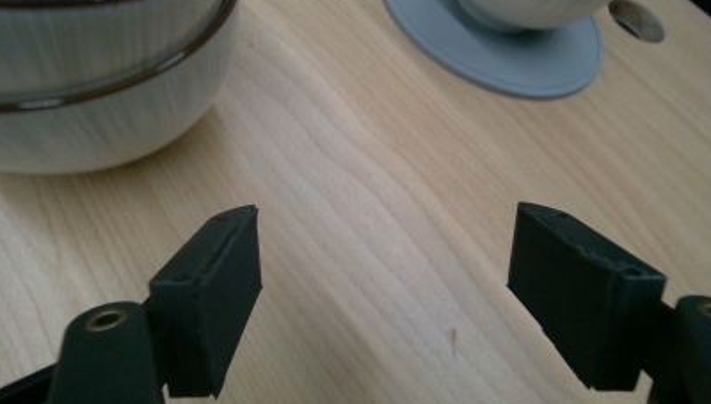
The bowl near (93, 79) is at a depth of 8.7 centimeters.
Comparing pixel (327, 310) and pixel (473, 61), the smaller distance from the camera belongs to pixel (327, 310).
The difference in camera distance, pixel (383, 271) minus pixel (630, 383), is 8.9 centimeters.
